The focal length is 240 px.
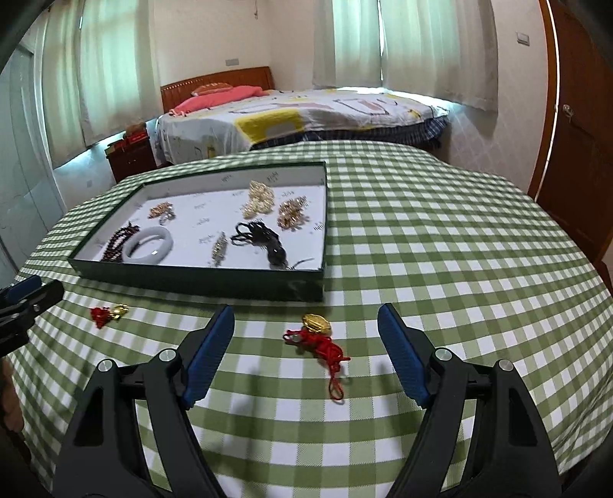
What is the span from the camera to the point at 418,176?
35.4 centimetres

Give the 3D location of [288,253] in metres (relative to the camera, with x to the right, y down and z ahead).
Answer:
(-0.017, 0.006, 0.220)

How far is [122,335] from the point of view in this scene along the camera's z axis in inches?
5.92

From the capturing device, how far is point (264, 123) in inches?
24.04

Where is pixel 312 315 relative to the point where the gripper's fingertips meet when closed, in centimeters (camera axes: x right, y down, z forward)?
(0.3, 1.1, 3.1)

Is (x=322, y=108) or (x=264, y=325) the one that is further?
(x=322, y=108)

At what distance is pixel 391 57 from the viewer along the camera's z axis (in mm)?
1224

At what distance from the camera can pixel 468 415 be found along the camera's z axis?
0.092 m

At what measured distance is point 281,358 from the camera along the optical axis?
142 millimetres

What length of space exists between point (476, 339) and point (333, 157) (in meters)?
0.370

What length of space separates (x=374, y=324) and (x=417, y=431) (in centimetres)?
8.3

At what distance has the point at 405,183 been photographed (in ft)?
1.085

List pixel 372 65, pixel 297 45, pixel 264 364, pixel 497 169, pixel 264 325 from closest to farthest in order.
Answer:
pixel 264 364, pixel 264 325, pixel 497 169, pixel 372 65, pixel 297 45

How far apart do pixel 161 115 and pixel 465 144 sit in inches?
105.92

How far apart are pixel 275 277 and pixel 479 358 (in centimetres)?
16.1

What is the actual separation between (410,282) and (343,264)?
0.061 meters

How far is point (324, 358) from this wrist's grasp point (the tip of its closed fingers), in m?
0.037

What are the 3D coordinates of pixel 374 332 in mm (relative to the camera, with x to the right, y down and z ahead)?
(47, 59, 153)

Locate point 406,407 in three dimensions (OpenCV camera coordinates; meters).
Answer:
(0.059, 0.095, 0.107)

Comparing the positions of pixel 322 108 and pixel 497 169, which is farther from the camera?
pixel 497 169

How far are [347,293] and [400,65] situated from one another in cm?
179.6

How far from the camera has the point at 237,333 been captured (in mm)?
159

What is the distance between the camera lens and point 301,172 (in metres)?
0.322

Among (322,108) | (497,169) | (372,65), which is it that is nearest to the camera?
(322,108)

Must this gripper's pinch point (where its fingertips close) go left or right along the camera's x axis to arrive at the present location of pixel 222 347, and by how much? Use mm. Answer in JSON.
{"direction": "left", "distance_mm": 39}

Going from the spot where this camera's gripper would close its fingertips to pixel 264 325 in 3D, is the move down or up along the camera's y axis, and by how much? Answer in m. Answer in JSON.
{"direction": "down", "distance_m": 0.021}

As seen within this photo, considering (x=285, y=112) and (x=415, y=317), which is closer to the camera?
(x=415, y=317)
